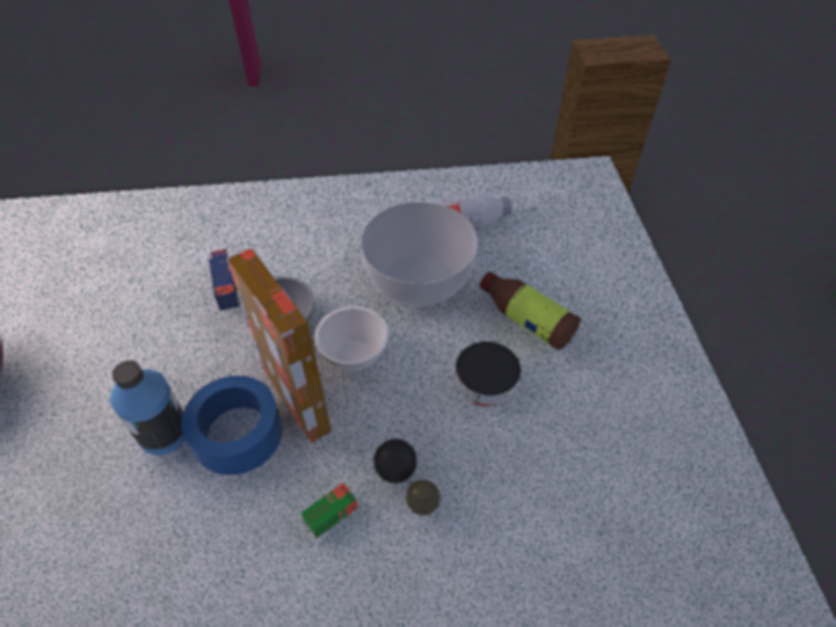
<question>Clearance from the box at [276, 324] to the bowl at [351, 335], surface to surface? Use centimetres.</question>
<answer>3.5 centimeters</answer>
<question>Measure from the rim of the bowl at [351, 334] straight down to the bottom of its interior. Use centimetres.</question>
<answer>4.5 centimeters</answer>
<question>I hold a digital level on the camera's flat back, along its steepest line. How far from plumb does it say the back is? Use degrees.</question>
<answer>50°</answer>
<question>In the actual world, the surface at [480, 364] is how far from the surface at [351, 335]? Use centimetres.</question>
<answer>18.5 centimeters</answer>
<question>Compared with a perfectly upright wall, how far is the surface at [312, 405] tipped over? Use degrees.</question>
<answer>0°</answer>
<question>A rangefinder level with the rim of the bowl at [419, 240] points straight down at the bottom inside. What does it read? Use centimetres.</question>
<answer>8.1 centimeters</answer>
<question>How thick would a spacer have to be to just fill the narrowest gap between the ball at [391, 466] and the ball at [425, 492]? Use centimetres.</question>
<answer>0.8 centimeters</answer>
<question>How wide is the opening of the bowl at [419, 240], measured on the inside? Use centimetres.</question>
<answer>16.2 centimeters</answer>
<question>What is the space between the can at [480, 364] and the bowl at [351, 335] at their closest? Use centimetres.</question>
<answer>9.4 centimeters</answer>
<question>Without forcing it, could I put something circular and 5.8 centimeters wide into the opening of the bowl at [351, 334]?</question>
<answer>yep</answer>
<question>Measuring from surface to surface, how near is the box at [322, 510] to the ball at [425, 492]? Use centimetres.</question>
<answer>5.5 centimeters</answer>
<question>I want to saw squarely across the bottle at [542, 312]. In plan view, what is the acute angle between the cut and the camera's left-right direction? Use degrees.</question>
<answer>46°</answer>
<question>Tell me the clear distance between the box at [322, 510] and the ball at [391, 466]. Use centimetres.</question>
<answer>3.6 centimeters</answer>
